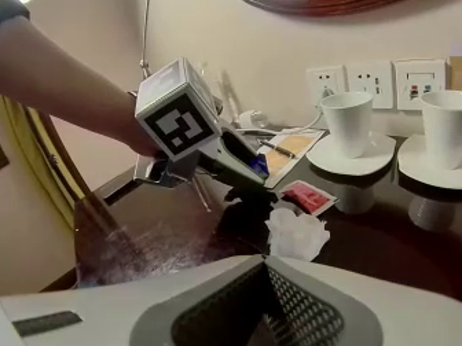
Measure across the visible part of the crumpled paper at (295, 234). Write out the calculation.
True size: about 6.2 cm
Endpoints: (268, 228), (324, 242)
Apparent size = sqrt((324 - 268)^2 + (242 - 228)^2) = 58 px
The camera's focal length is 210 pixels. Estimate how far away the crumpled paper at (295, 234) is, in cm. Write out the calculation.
Depth = focal length * true size / apparent size = 210 * 6.2 / 58 = 22.4 cm
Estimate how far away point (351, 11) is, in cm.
31.2
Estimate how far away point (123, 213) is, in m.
0.37
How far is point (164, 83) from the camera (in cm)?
19.1
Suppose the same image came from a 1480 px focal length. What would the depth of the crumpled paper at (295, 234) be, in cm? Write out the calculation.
Depth = focal length * true size / apparent size = 1480 * 6.2 / 58 = 158.2 cm
